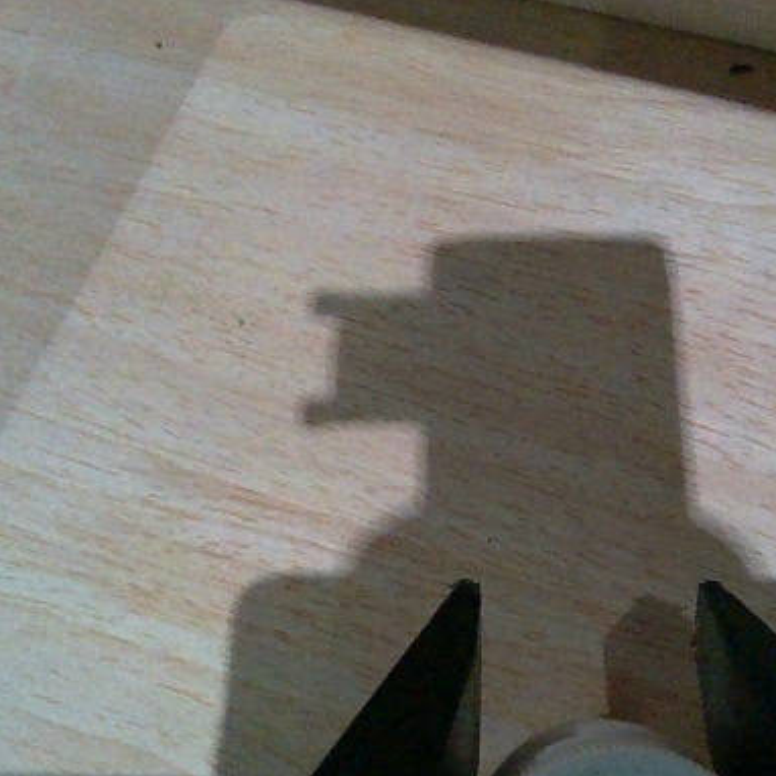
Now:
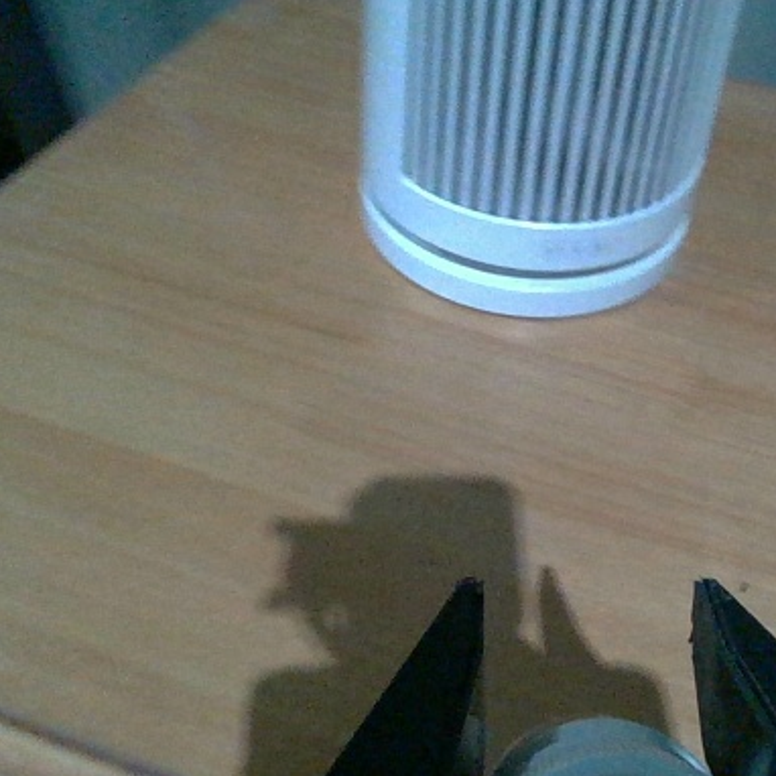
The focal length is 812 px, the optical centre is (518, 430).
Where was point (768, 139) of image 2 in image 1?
out of view
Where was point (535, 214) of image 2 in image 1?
out of view
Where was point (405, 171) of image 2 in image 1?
out of view
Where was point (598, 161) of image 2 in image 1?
out of view
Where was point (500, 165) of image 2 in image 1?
out of view
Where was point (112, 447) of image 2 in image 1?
out of view
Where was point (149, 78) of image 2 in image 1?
out of view
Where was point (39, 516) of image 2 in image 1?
out of view
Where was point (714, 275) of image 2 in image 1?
out of view
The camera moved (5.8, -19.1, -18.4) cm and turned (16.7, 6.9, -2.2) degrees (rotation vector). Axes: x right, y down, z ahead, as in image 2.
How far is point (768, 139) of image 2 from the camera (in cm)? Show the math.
In image 1: out of view, so can't triangulate
Depth ≈ 36.8 cm
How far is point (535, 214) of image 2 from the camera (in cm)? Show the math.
In image 1: out of view, so can't triangulate
Depth ≈ 25.6 cm
